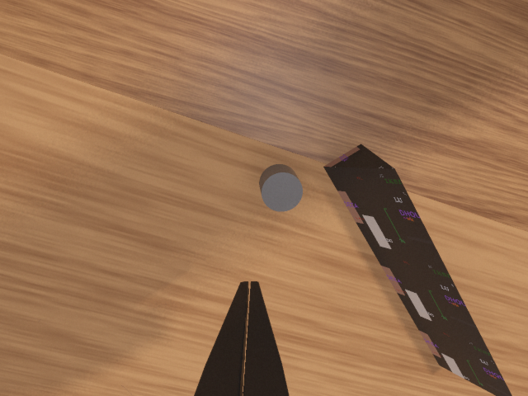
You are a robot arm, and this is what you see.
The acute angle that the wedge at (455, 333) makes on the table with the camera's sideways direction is 59 deg.
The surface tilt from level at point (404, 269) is 65 deg.
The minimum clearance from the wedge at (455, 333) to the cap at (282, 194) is 0.6 in.
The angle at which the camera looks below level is 70 deg.
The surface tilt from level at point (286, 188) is 0 deg.
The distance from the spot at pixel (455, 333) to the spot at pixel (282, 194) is 4.7 in.
